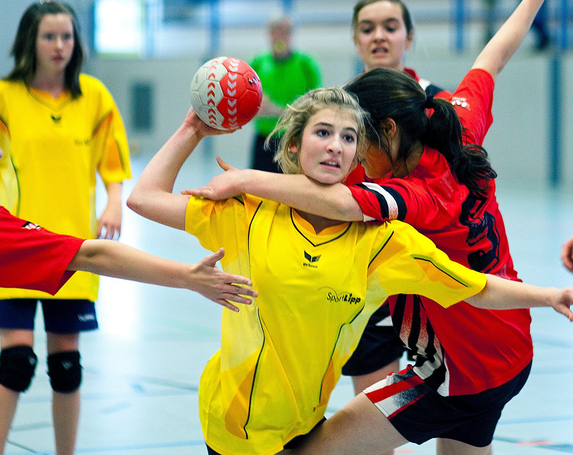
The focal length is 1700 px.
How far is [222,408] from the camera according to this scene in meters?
4.27

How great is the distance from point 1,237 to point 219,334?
242 inches

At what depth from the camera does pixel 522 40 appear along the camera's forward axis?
5.76 meters

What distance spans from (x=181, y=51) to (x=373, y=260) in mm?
35630

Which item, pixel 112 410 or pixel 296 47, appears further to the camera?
pixel 296 47

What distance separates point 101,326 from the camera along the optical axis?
421 inches

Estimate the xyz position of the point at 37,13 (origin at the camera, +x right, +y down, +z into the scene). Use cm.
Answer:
(-95, -82, 648)

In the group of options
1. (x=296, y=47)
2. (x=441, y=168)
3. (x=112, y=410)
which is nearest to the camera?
(x=441, y=168)

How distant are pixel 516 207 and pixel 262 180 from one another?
669 inches

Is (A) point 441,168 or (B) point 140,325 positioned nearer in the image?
(A) point 441,168

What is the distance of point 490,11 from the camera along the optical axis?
30.1 m

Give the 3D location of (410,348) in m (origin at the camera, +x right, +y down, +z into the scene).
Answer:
(0.36, 0.35, 4.94)

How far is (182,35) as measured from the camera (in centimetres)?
3968

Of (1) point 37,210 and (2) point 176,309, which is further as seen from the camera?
(2) point 176,309

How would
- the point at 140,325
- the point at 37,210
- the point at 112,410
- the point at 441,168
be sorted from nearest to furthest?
the point at 441,168 < the point at 37,210 < the point at 112,410 < the point at 140,325

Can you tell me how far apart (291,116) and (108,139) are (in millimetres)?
2541

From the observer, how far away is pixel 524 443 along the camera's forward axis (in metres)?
6.99

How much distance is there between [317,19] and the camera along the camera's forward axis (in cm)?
3561

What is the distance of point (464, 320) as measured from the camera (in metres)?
4.64

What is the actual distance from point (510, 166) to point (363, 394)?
24.4 meters

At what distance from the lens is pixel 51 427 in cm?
738

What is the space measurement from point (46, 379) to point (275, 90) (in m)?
4.85

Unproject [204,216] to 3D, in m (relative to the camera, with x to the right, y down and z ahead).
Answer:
(-0.21, -0.03, 4.28)
